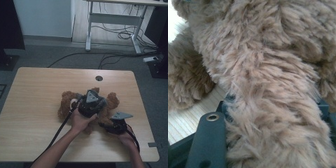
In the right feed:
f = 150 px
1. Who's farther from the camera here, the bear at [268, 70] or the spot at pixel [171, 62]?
Looks like the spot at pixel [171, 62].
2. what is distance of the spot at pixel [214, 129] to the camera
6.6 centimeters or so.
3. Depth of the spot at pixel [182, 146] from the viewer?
The depth is 6.6 centimeters.
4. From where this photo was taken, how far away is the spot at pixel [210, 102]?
Depth: 13.7 centimeters.
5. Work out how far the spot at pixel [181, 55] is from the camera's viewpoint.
It's about 13.4 centimeters away.
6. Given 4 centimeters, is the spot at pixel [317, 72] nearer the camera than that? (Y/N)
N
